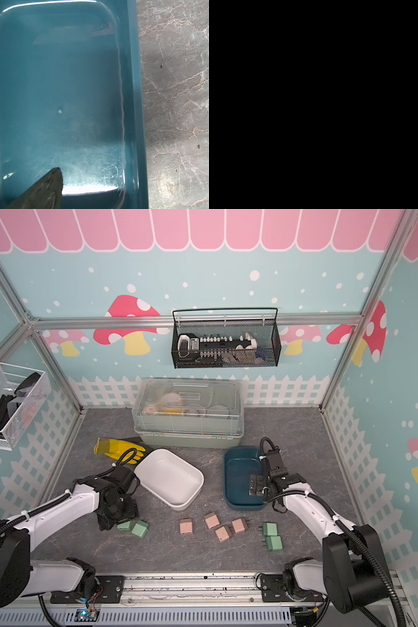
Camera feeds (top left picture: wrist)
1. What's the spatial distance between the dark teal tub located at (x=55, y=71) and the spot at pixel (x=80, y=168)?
10.0 cm.
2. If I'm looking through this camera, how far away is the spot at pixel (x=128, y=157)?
15.5 cm.
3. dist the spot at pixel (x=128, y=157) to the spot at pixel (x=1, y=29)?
18.7 cm.
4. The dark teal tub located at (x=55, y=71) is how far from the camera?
17.0 cm.
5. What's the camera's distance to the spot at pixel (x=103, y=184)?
16.1 cm.
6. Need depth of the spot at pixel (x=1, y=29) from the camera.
18.0 cm.
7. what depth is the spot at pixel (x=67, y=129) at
16.8 cm.
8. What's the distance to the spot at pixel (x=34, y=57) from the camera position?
17.5 cm.
